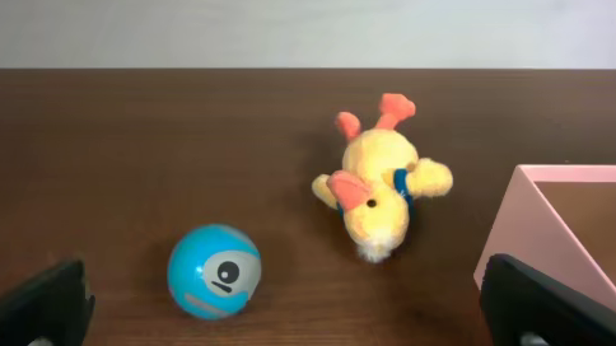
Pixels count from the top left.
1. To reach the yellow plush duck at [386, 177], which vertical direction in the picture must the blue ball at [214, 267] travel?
Up
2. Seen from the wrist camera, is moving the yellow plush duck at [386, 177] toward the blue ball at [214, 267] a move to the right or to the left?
Left
